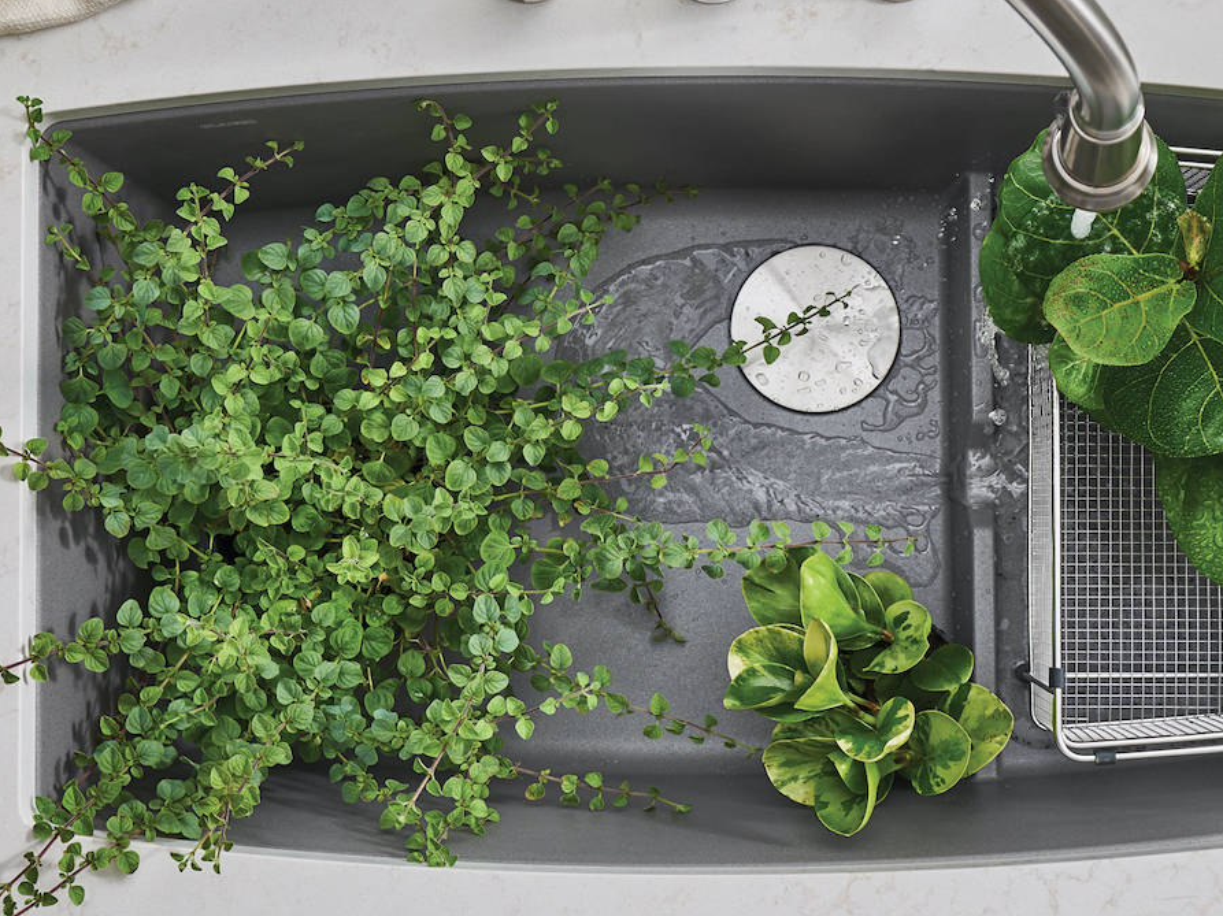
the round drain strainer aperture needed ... 0.114 m
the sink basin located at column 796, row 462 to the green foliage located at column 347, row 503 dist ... 0.318 m
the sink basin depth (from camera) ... 0.949 m
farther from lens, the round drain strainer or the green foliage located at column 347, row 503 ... The round drain strainer
